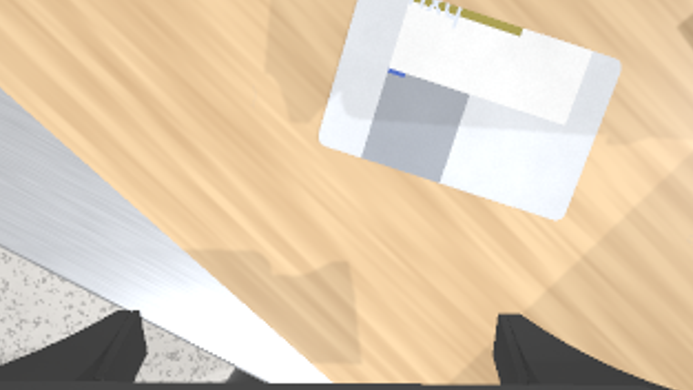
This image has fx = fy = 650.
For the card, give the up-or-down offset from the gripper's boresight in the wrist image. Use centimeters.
3.7 centimetres up
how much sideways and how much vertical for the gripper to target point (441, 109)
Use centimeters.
3.6 centimetres to the right; 3.4 centimetres up
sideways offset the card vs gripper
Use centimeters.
4.4 centimetres to the right
